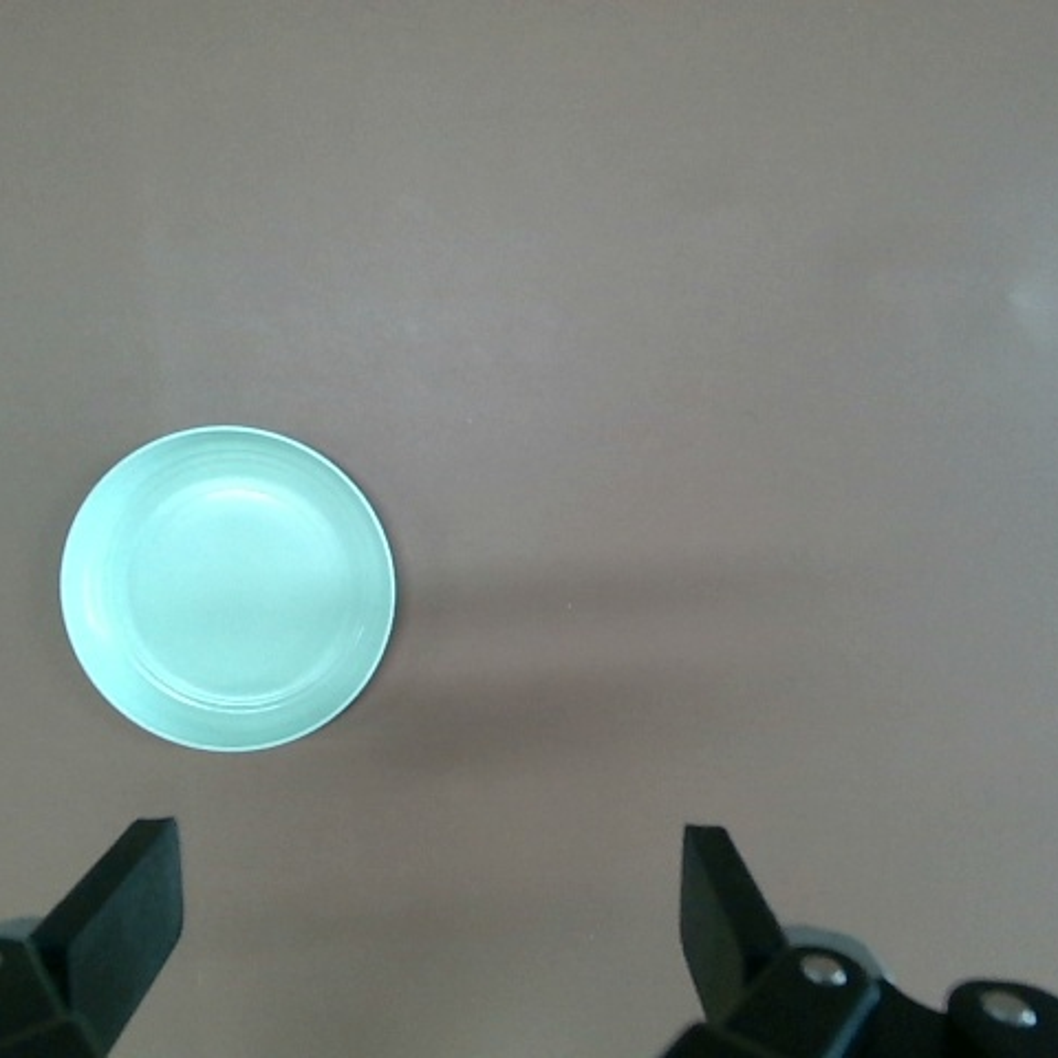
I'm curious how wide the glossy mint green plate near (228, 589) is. roughly 20 cm
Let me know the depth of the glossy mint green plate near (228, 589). roughly 53 cm
